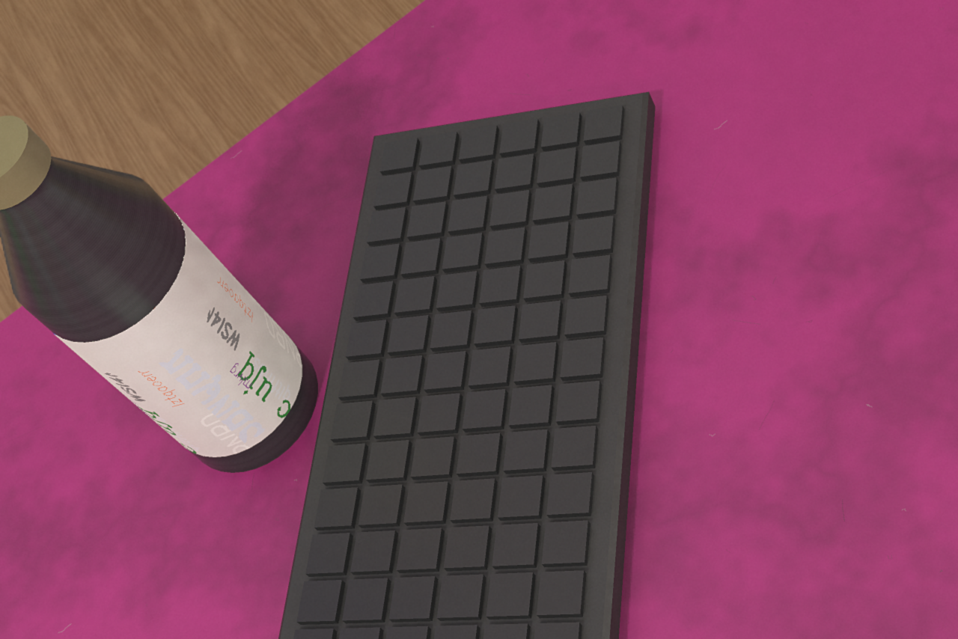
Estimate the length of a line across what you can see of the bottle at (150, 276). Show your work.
Actual size ≈ 6.1 cm
Edge pixels: (80, 356), (190, 231)
Size in the image = √((190 - 80)² + (356 - 231)²) = 167 px
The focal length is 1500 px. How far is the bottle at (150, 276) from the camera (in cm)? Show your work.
Distance = focal length × actual size / size in the image = 1500 × 6.1 / 167 = 54.8 cm
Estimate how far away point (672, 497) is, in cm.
54.4
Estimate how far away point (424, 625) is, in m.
0.54
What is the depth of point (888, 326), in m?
0.55
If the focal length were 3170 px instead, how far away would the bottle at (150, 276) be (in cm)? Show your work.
Distance = focal length × actual size / size in the image = 3170 × 6.1 / 167 = 115.8 cm
